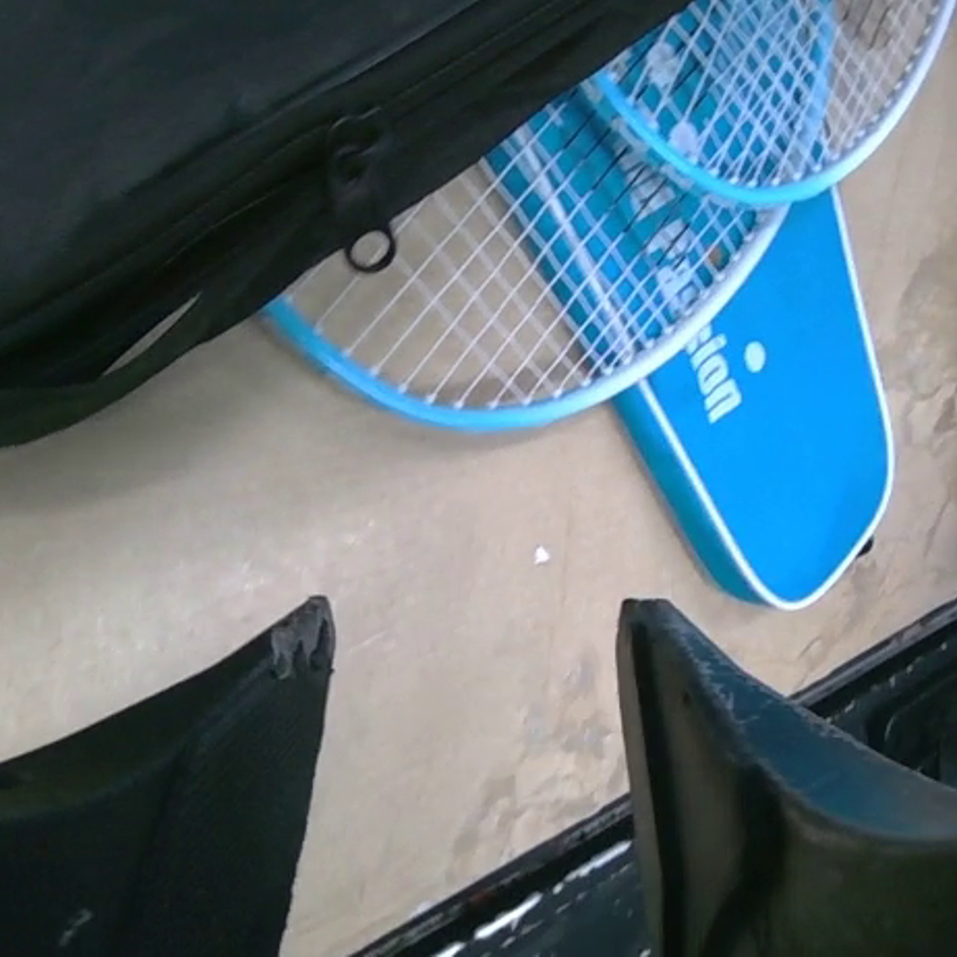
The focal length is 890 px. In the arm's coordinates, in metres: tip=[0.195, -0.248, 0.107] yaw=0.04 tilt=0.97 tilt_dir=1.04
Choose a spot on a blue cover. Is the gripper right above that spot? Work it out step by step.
Blue cover: at (757, 417)
Spot straight below the gripper: (269, 547)
Offset right in the picture ≈ 0.170 m
Offset up in the picture ≈ 0.033 m
Picture right, in the arm's axes = (cos(yaw), sin(yaw)) = (cos(0.04), sin(0.04)) = (0.999, 0.040)
Picture up, in the arm's axes = (-sin(yaw), cos(yaw)) = (-0.040, 0.999)
Move = offset right × picture right + offset up × picture up = 0.170 × (0.999, 0.040) + 0.033 × (-0.040, 0.999) = (0.169, 0.040) m
Target = tip + move = (0.195, -0.248) + (0.169, 0.040) = (0.364, -0.208) m
Length of the move = √(0.169² + 0.040²) = 0.174 m
Lined up (within 0.02 m)? 0.174 ≥ 0.02, so no
